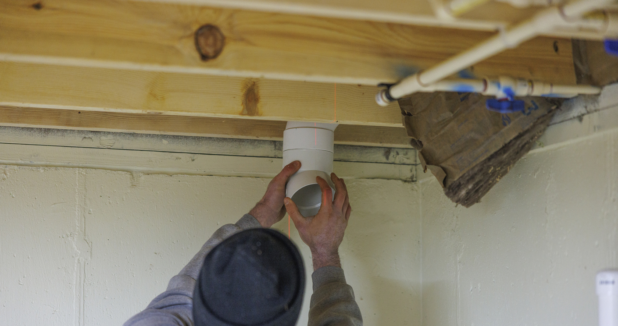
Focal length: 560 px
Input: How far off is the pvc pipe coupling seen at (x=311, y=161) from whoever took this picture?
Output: 1230 mm
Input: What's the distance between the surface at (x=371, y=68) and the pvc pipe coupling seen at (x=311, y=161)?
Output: 442 mm
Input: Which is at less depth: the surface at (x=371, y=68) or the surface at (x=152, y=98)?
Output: the surface at (x=371, y=68)
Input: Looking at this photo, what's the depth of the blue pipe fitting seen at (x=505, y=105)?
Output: 846 mm
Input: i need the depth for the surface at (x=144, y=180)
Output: 1355 mm
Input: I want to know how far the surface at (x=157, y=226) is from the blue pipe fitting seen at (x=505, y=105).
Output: 855 mm
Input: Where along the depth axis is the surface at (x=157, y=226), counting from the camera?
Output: 1343 mm
